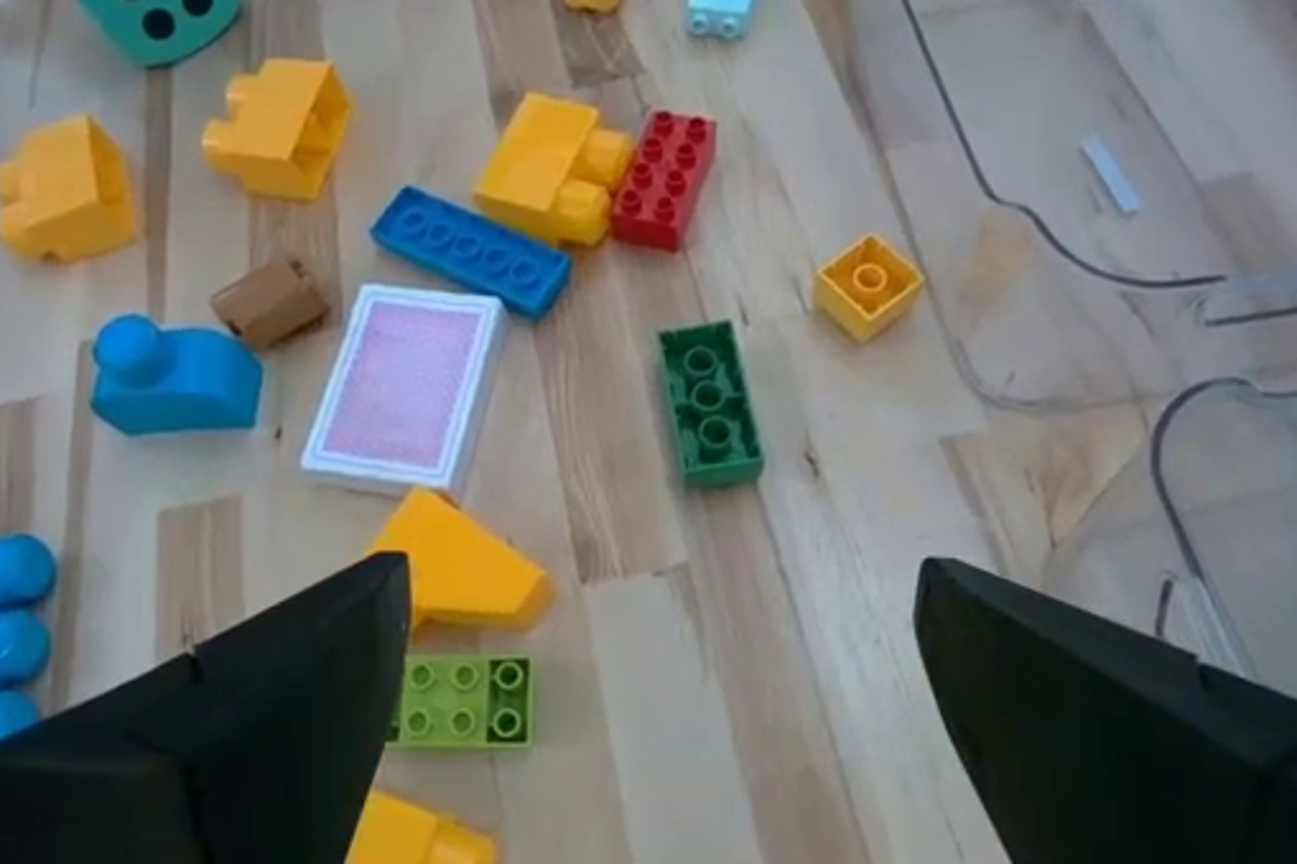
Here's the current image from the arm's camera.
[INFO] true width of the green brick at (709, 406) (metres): 0.031
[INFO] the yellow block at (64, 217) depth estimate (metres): 0.402
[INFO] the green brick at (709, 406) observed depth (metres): 0.342
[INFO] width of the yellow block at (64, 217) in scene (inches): 2.5
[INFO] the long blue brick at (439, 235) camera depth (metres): 0.396
